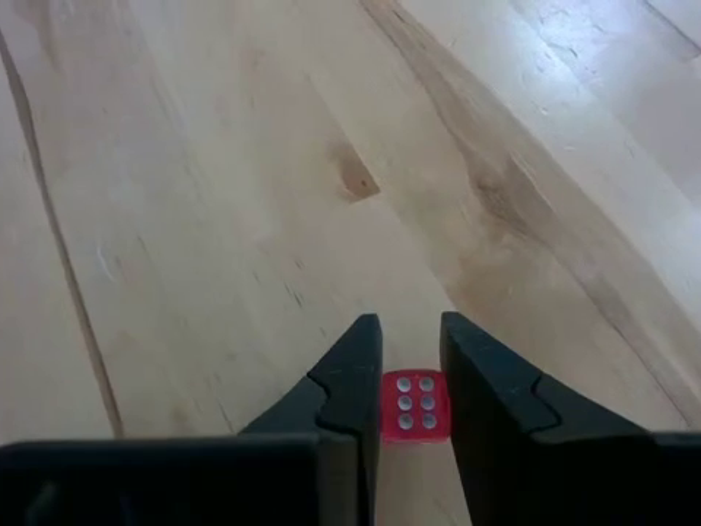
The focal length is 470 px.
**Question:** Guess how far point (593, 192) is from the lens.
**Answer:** The camera is 14.5 cm from point (593, 192).

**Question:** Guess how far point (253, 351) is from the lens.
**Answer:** The camera is 12.0 cm from point (253, 351).

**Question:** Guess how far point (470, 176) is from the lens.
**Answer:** The camera is 14.6 cm from point (470, 176).

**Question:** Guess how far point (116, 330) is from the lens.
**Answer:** The camera is 12.1 cm from point (116, 330).

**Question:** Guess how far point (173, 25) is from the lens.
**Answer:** The camera is 16.9 cm from point (173, 25).

